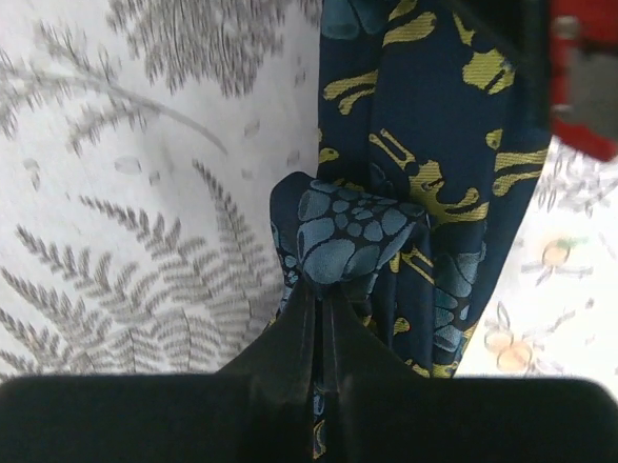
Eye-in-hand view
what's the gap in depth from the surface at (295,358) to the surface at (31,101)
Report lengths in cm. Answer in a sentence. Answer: The surface at (31,101) is more remote from the camera than the surface at (295,358) by 6.1 cm.
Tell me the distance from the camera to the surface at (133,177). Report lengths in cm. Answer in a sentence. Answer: The surface at (133,177) sits 15.2 cm from the camera.
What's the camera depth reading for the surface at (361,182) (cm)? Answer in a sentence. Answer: The distance between the lens and the surface at (361,182) is 13.8 cm.
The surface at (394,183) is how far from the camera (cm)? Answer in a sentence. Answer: The surface at (394,183) sits 13.6 cm from the camera.
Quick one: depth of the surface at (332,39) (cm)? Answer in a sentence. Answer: The photo places the surface at (332,39) at a depth of 12.5 cm.
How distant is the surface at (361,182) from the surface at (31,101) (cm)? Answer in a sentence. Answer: The vector from the surface at (31,101) to the surface at (361,182) has a length of 10.8 cm.
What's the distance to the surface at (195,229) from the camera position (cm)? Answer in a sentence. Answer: The estimated depth of the surface at (195,229) from the camera is 15.6 cm.
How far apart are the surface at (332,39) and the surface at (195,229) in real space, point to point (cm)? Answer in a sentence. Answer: The distance from the surface at (332,39) to the surface at (195,229) is 7.6 cm.
